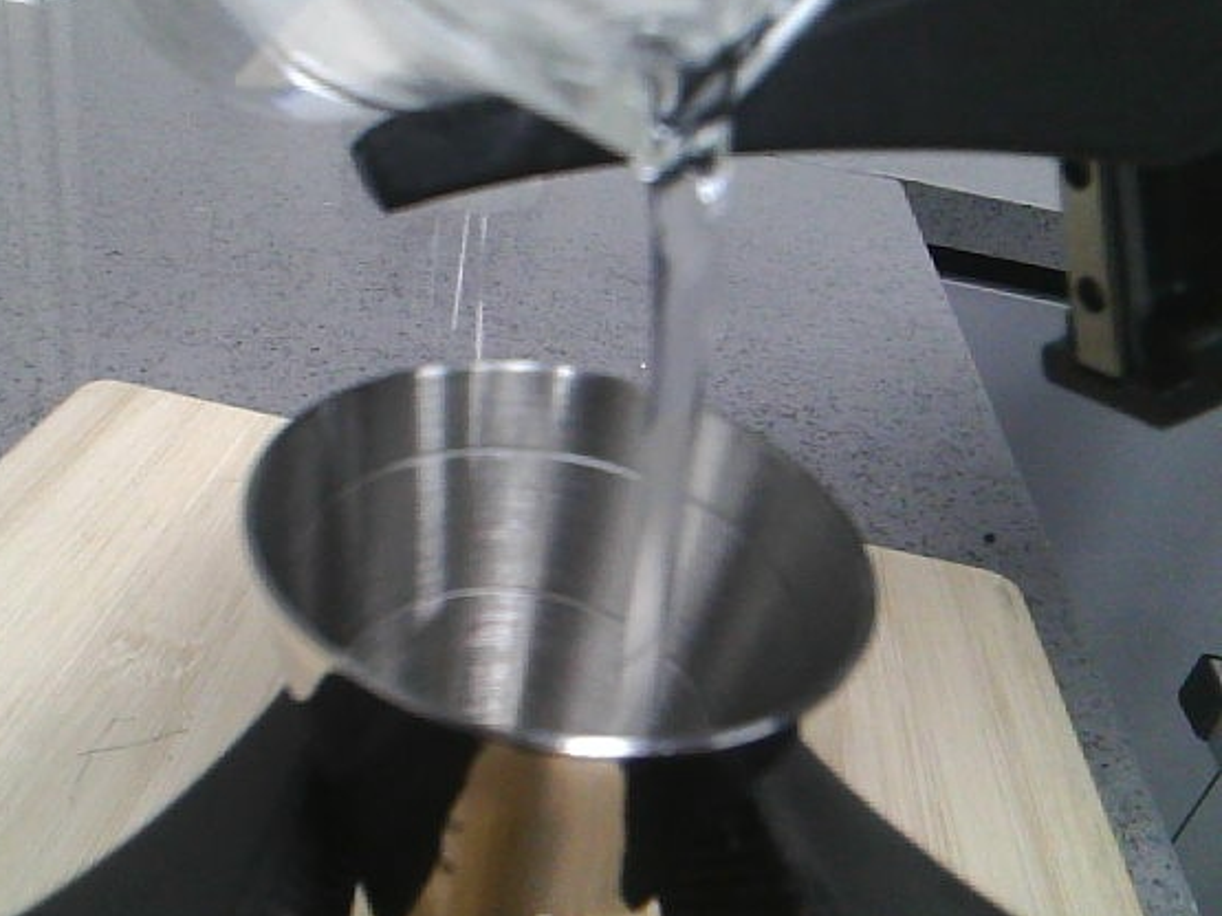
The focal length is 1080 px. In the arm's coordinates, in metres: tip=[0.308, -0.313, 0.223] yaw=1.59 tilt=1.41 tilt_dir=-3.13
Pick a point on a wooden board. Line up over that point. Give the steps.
Wooden board: at (60, 655)
Spot straight below the gripper: (514, 711)
Offset right in the image ≈ -0.088 m
Offset up in the image ≈ 0.094 m
Image right, in the arm's axes = (cos(yaw), sin(yaw)) = (cos(1.59), sin(1.59)) = (-0.019, 1.000)
Image up, in the arm's axes = (-sin(yaw), cos(yaw)) = (-1.000, -0.019)
Move = offset right · image right + offset up · image up = -0.088 · (-0.019, 1.000) + 0.094 · (-1.000, -0.019) = (-0.092, -0.090) m
New position = tip + move = (0.308, -0.313) + (-0.092, -0.090) = (0.216, -0.403) m
Length of the move = √((-0.092)² + (-0.090)²) = 0.129 m
Lined up before the move (within 0.02 m)? 0.129 ≥ 0.02, so no
